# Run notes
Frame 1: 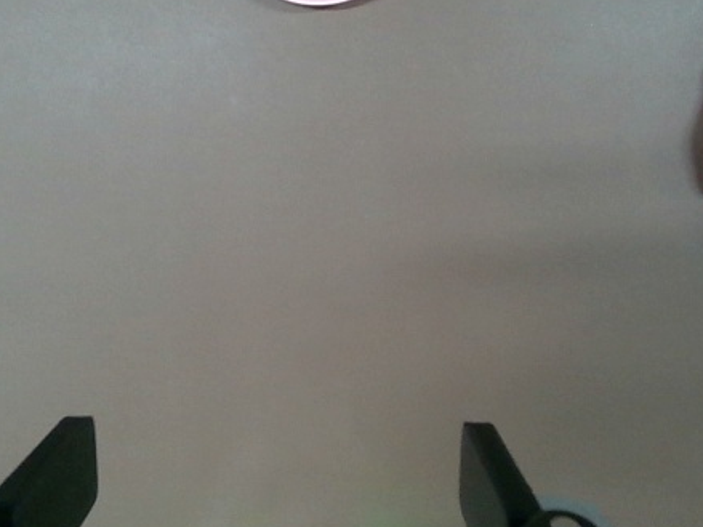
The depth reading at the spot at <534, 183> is 0.629 meters.
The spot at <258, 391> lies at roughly 0.687 meters from the camera.
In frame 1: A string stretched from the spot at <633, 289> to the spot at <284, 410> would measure 0.393 meters.
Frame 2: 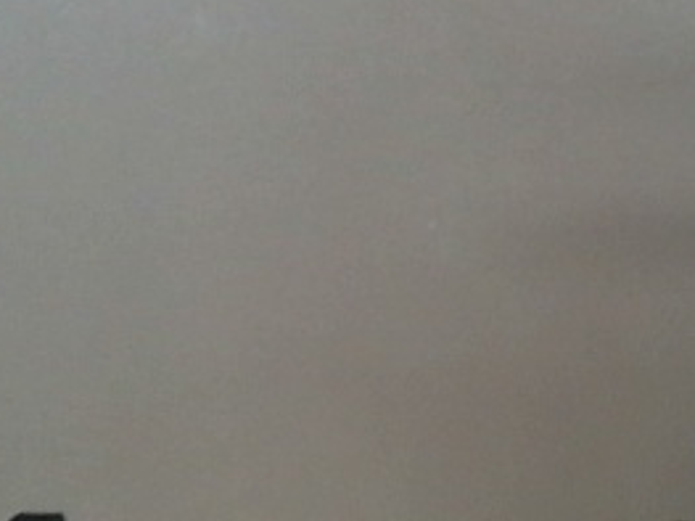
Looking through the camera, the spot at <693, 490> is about 0.641 meters away.
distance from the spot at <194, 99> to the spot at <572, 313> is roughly 0.256 meters
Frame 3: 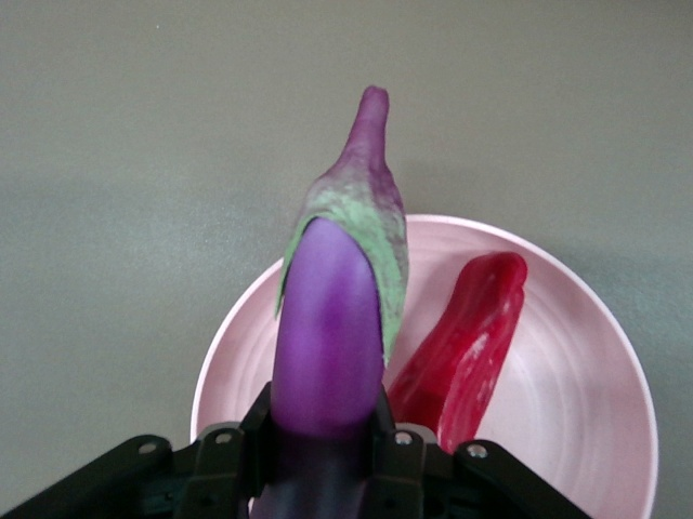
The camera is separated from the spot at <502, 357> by 0.178 meters.
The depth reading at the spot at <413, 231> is 0.188 meters.
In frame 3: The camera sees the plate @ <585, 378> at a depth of 0.190 meters.
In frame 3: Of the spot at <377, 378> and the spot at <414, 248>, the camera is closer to the spot at <377, 378>.
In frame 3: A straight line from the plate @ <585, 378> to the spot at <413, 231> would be 0.103 meters long.
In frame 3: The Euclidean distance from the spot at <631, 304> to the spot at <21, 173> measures 0.316 meters.
